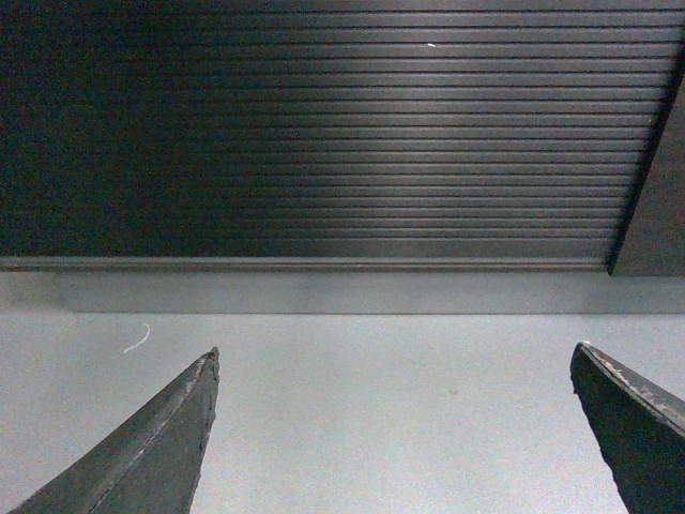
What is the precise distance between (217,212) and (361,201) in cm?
29.2

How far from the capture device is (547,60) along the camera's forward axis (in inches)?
28.76

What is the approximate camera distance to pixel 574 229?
0.877 m

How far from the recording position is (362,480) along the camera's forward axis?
68.1 cm

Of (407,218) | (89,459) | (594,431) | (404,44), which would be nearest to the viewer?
(89,459)

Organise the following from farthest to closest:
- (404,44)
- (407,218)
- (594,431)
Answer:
1. (407,218)
2. (404,44)
3. (594,431)

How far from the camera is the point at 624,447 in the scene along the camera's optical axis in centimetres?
8.3

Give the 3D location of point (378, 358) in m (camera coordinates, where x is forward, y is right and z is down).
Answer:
(0.922, 0.058, 0.201)

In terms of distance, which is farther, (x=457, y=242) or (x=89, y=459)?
(x=457, y=242)

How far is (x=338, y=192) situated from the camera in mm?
848

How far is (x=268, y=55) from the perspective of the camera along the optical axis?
2.389ft

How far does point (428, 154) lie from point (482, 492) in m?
0.584

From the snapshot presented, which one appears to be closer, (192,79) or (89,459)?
(89,459)

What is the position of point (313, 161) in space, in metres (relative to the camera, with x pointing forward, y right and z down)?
(0.818, -0.073, -0.198)

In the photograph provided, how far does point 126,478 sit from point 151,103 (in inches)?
32.97

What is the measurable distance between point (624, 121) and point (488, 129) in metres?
0.246

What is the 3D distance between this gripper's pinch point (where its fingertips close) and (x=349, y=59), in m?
0.733

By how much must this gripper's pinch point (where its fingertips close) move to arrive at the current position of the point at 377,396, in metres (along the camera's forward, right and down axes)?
(0.726, 0.041, 0.232)

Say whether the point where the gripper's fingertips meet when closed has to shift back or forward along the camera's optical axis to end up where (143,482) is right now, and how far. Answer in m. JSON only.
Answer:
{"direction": "back", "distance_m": 0.029}

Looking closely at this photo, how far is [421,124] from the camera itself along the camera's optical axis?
784mm

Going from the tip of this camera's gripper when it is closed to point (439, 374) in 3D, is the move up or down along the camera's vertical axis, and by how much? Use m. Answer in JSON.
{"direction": "down", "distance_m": 0.202}

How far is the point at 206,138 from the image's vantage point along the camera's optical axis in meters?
0.799

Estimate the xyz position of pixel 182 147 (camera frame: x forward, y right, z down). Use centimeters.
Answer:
(80.8, -31.9, -22.2)

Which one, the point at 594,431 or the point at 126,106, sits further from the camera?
the point at 126,106

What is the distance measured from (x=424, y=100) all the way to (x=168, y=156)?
0.490 meters

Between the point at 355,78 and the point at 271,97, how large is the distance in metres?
0.154

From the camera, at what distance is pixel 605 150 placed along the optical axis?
2.632ft
